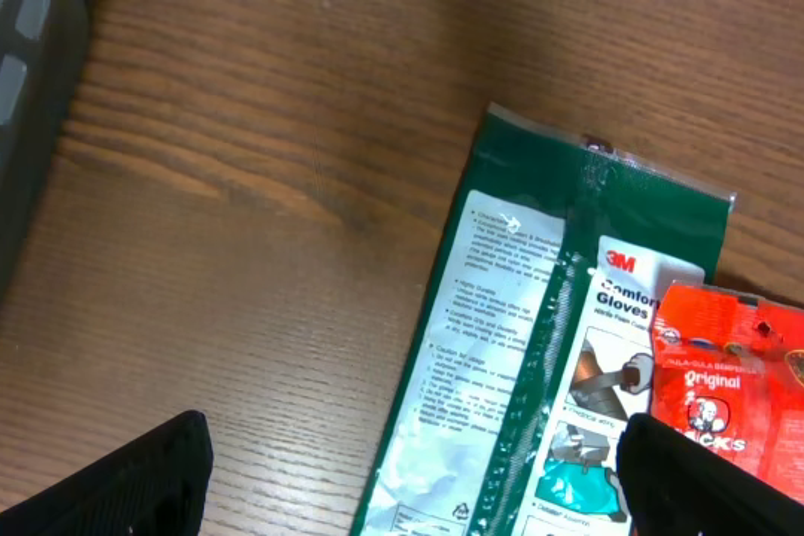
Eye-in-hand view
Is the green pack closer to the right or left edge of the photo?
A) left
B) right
B
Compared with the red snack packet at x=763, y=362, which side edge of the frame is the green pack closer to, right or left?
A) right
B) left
B
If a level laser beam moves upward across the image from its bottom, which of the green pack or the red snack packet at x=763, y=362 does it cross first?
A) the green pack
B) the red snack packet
B
